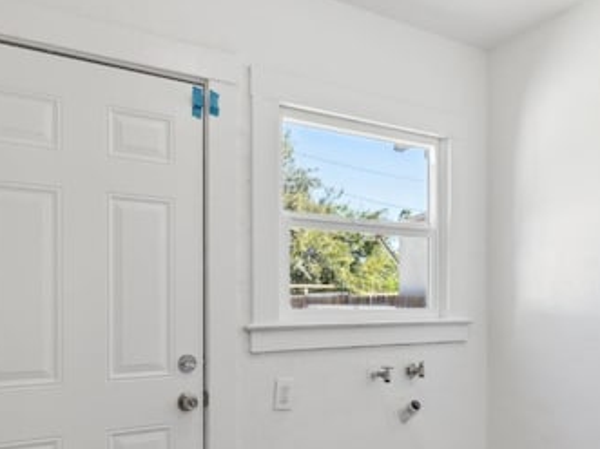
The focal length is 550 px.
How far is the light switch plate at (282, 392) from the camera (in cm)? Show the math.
Edge pixels: (284, 377), (281, 411)
True size ≈ 14.4 cm
Size in pixels = √((284 − 281)² + (411 − 377)²) = 34 px
Depth = focal length × true size ÷ size in pixels = 550 × 14.4 ÷ 34 = 232.9 cm
